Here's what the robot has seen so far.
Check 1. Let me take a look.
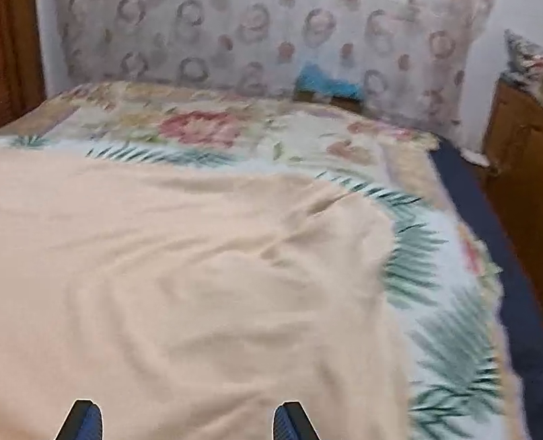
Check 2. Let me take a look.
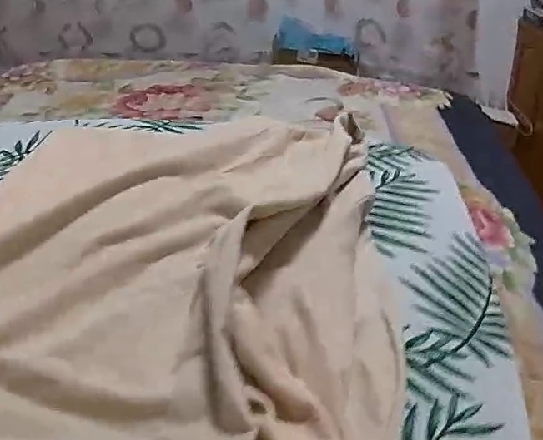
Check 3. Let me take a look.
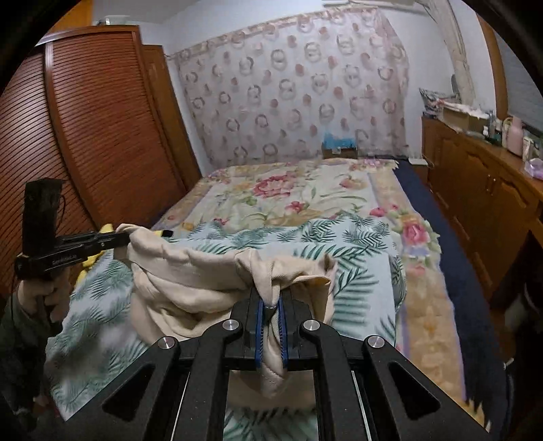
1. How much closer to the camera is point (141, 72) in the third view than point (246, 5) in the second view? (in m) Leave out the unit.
1.175
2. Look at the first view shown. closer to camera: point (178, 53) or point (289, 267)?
point (289, 267)
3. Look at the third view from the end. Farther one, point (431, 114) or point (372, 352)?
point (431, 114)
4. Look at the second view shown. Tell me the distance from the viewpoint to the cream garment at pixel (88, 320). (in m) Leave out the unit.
0.217
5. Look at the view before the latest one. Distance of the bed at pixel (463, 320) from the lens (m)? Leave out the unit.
0.275
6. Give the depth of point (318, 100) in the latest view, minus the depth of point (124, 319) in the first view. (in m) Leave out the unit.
1.419
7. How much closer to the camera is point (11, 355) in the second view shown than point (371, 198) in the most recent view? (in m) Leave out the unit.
0.700
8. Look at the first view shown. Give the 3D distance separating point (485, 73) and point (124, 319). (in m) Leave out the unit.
2.276
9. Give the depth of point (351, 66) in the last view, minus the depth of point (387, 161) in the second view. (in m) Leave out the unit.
0.892
